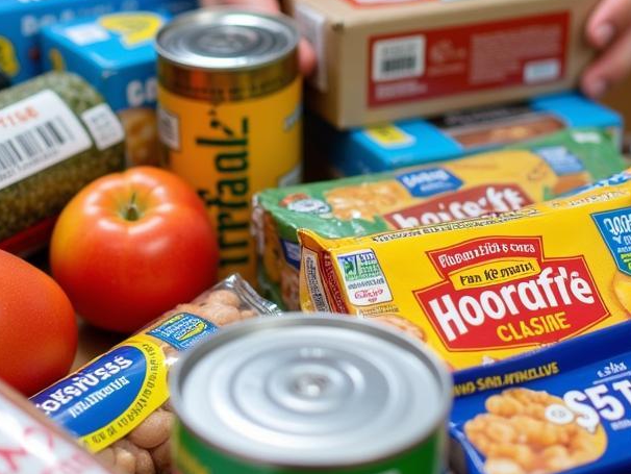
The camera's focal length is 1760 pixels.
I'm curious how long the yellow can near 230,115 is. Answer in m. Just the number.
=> 0.110
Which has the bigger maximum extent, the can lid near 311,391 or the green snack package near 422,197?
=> green snack package
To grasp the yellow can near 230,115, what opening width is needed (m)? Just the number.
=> 0.059
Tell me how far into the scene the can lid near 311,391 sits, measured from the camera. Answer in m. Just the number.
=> 0.535
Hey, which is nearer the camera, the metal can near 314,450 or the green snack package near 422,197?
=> metal can
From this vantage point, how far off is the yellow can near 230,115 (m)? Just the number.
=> 0.716
